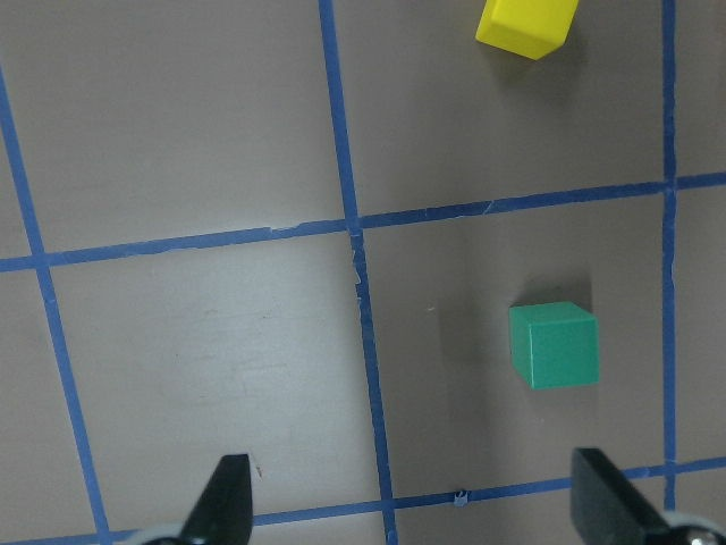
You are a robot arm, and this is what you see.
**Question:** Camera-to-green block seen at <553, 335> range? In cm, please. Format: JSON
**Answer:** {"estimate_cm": 37}

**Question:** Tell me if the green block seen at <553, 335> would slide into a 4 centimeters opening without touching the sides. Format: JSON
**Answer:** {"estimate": false}

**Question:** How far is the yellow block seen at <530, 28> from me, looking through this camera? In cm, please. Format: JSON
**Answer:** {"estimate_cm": 33}

